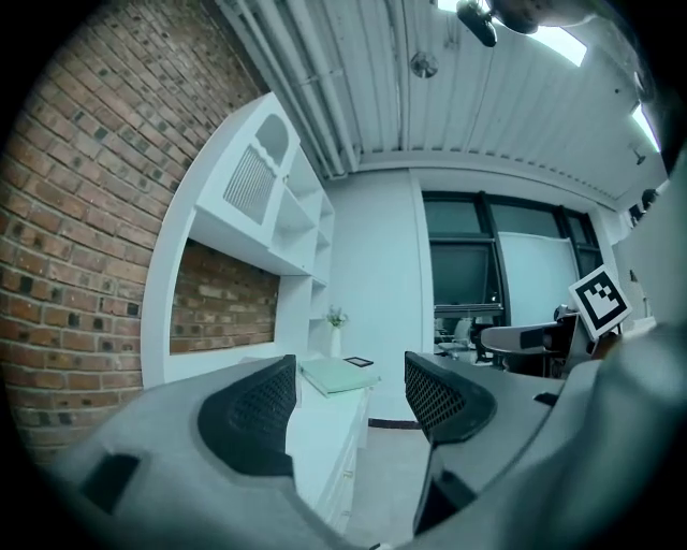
more distant: the surface at (x=451, y=142) or the green folder at (x=336, y=375) = surface at (x=451, y=142)
sensor-to-surface at (x=359, y=251) distance (meters) = 1.53
range to the surface at (x=229, y=204) (meters) = 0.38
the surface at (x=254, y=187) camera range (meters) = 0.48
the surface at (x=418, y=281) distance from lens (meters) = 1.37
depth to the surface at (x=368, y=259) (meters) = 1.50
sensor-to-surface at (x=356, y=194) distance (meters) = 1.71
estimated 3D distance, the surface at (x=229, y=204) to the green folder at (x=336, y=375) (meters) = 0.70
